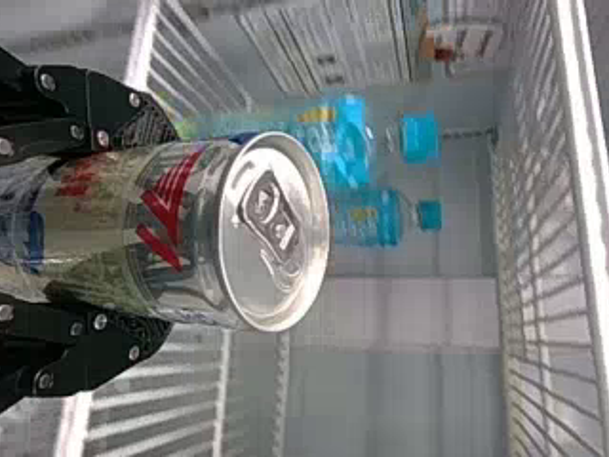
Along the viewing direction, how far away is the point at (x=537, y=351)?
Approximately 31.6 centimetres.
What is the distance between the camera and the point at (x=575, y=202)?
It's 19.3 centimetres away.
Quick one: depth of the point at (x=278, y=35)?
Close to 38.5 centimetres.
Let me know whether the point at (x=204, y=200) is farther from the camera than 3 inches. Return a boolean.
True
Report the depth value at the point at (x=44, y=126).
The point at (x=44, y=126) sits about 11.7 centimetres away.
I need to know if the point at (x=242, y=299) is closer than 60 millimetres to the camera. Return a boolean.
False
